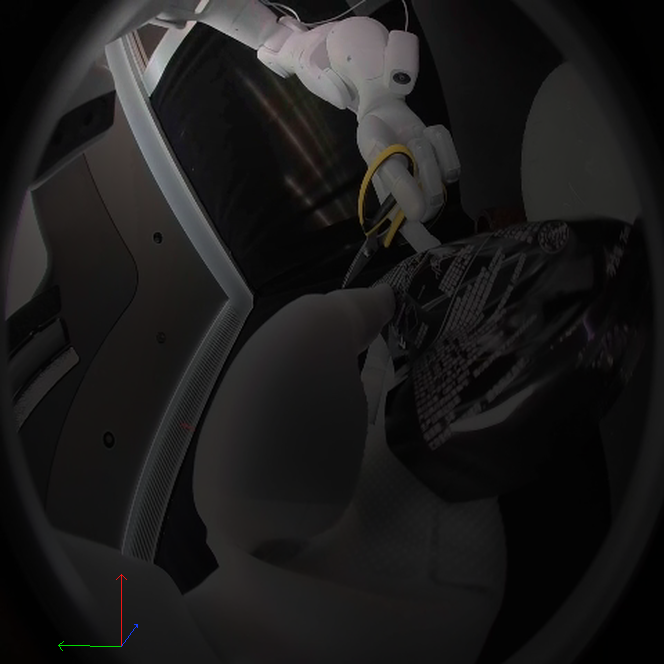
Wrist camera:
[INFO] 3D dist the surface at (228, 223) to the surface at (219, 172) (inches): 12.4
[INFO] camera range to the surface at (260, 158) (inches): 37.6
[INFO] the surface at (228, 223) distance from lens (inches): 47.1
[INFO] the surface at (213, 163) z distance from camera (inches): 37.0
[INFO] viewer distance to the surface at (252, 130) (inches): 33.4
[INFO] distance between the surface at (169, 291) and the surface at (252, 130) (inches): 39.8
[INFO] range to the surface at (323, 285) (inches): 49.0
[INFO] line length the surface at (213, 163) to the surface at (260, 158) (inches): 14.1
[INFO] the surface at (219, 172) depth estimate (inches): 38.5
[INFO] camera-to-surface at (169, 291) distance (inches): 39.2
